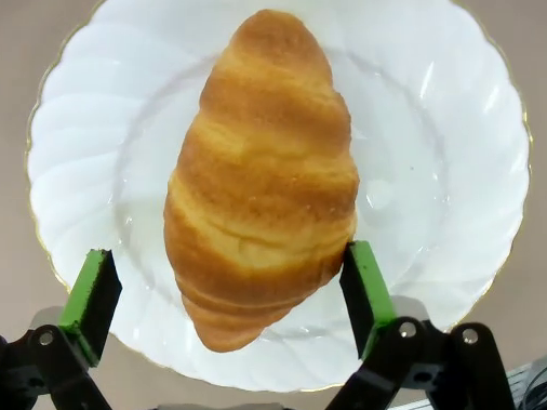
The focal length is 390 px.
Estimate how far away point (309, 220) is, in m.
0.114
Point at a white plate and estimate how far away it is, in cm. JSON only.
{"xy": [441, 142], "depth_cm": 13.2}
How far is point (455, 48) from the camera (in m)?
0.114
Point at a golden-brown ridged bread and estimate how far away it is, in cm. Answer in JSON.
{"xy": [261, 219], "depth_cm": 11.3}
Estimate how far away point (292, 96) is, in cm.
10.8
